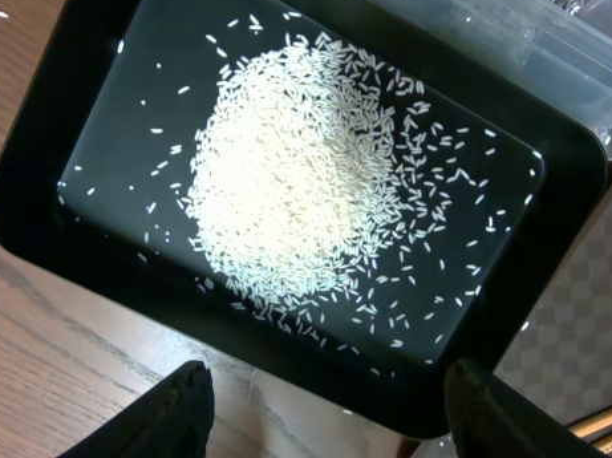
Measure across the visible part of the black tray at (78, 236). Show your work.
Real size ≈ 27.7 cm
Edge pixels: (44, 60), (541, 288)
Apparent size = √((541 − 44)² + (288 − 60)²) = 547 px
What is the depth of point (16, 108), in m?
0.240
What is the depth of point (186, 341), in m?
0.268
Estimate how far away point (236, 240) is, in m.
0.254
